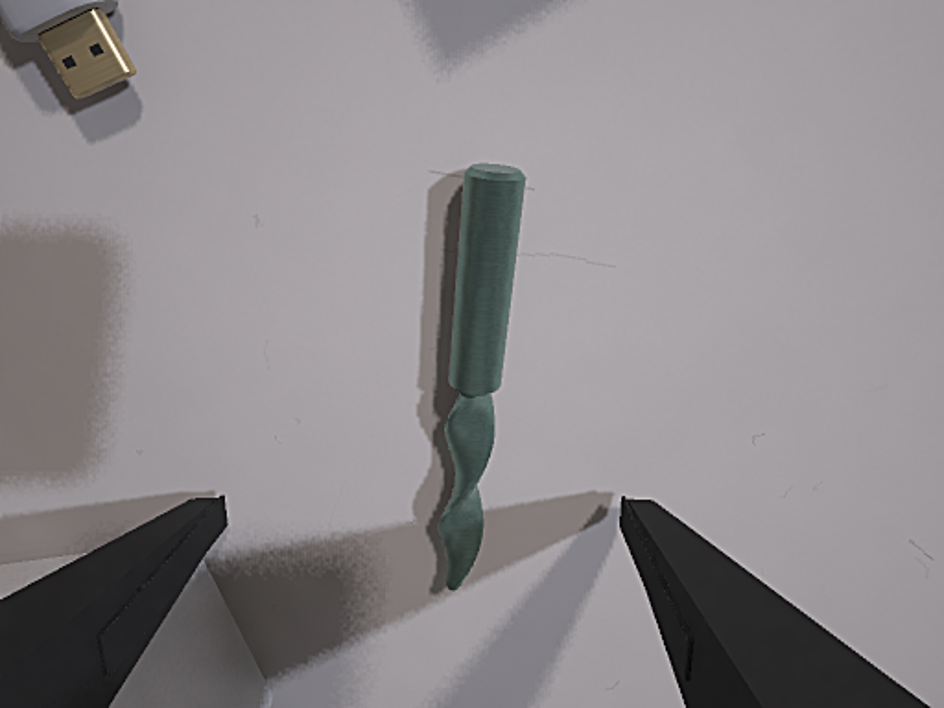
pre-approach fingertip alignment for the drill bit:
Right by 0.9 cm, up by 3.0 cm
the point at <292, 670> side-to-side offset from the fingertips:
Left by 2.9 cm
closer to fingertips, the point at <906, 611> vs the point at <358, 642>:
The point at <358, 642>
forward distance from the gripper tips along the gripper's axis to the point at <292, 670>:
1.3 cm
